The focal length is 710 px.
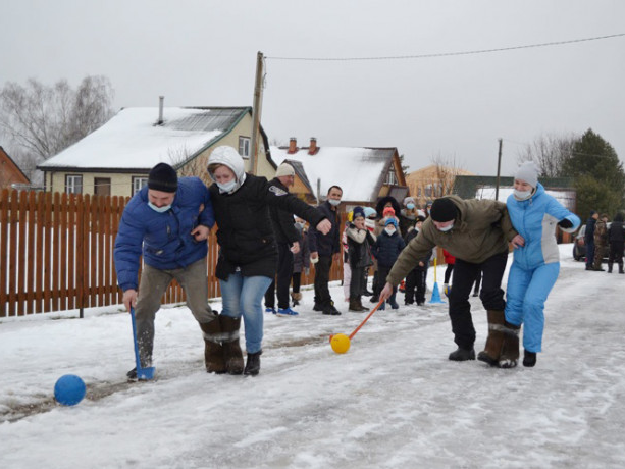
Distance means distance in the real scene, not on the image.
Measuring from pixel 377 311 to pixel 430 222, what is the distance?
406 cm

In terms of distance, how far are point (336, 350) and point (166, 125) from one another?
104 feet

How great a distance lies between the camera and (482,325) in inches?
345

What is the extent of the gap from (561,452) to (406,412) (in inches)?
39.6

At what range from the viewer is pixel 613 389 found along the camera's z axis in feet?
17.6

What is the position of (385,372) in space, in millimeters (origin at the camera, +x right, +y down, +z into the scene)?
(592, 1115, 5730)

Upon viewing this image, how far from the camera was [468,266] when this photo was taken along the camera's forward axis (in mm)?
6362

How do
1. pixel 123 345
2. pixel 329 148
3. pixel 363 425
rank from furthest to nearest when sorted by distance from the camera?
pixel 329 148 > pixel 123 345 > pixel 363 425

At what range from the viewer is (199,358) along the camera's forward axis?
6.29 meters

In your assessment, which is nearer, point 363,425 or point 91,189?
point 363,425

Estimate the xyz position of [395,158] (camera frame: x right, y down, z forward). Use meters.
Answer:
(6.28, -5.79, 54.10)

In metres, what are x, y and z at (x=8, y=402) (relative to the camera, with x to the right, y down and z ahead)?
(-2.01, 1.11, 4.62)

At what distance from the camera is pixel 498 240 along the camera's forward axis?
6.23 metres

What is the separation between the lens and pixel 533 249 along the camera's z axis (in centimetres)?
595

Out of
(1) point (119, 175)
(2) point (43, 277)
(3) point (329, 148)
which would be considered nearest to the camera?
(2) point (43, 277)

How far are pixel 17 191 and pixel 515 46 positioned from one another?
5.59 m

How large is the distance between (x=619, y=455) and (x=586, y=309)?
7.52m

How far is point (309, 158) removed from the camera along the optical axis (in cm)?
5236

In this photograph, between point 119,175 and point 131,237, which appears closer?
point 131,237

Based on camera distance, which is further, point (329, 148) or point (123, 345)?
point (329, 148)

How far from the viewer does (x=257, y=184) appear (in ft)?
18.0

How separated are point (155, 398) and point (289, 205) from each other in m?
1.78

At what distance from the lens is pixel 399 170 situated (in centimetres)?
5587
